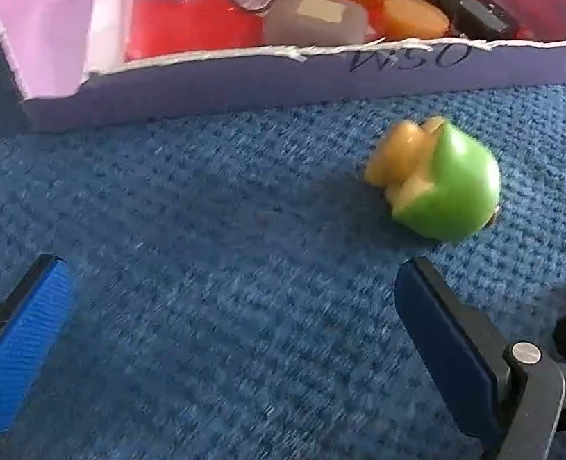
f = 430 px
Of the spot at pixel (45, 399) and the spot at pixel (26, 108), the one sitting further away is the spot at pixel (26, 108).
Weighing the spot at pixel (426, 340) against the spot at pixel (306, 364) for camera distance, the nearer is the spot at pixel (426, 340).
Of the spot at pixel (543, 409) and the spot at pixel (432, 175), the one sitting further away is the spot at pixel (432, 175).
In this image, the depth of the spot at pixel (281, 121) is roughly 17.3 cm.
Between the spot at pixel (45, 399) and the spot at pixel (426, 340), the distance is 10.6 cm.
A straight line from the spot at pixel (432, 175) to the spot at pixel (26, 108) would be 14.5 cm long.
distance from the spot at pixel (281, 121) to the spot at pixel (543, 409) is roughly 14.4 cm
